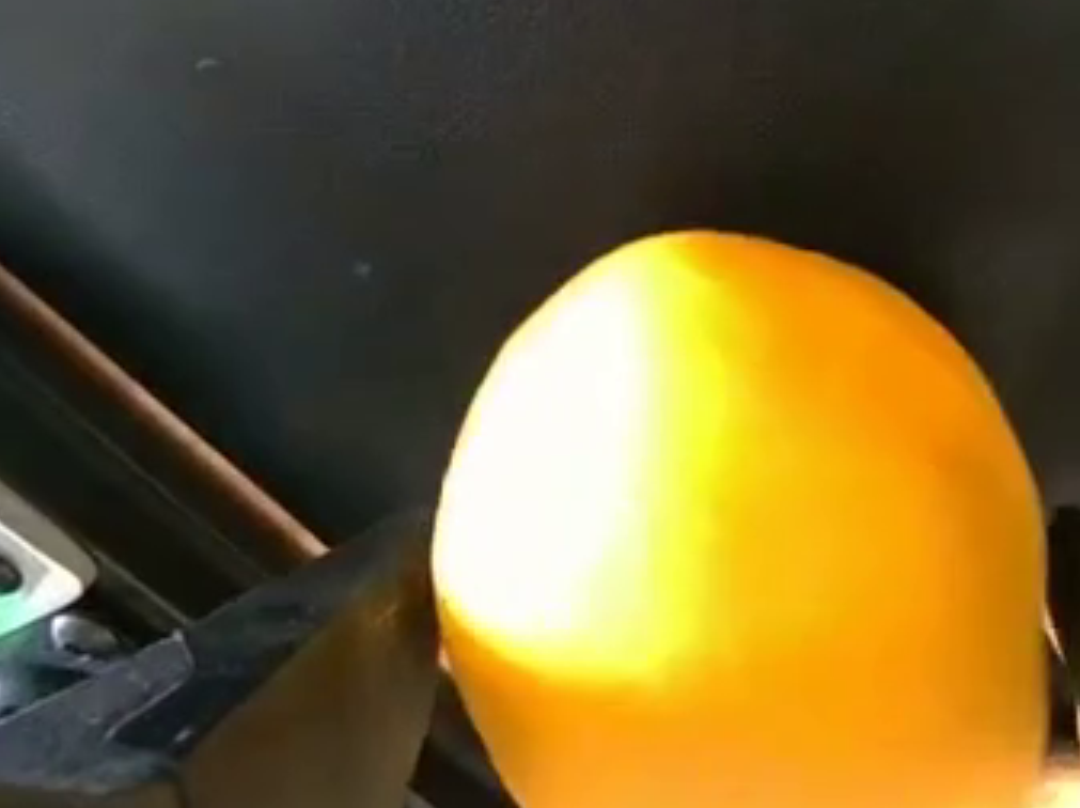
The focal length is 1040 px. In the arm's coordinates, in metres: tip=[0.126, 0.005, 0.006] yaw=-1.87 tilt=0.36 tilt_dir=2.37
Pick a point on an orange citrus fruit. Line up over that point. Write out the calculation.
Orange citrus fruit: pixel (735, 569)
Going straight down, the gripper lands at: (752, 549)
Offset right in the image ≈ -0.001 m
Offset up in the image ≈ 0.016 m
Image right, in the arm's axes = (cos(yaw), sin(yaw)) = (cos(-1.87), sin(-1.87)) = (-0.295, -0.956)
Image up, in the arm's axes = (-sin(yaw), cos(yaw)) = (0.956, -0.295)
Move = offset right × image right + offset up × image up = -0.001 × (-0.295, -0.956) + 0.016 × (0.956, -0.295) = (0.016, -0.004) m
New position = tip + move = (0.126, 0.005) + (0.016, -0.004) = (0.142, 0.001) m
Distance to move = √(0.016² + (-0.004)²) = 0.016 m
Lined up before moving (within 0.02 m)? 0.016 < 0.02, so yes
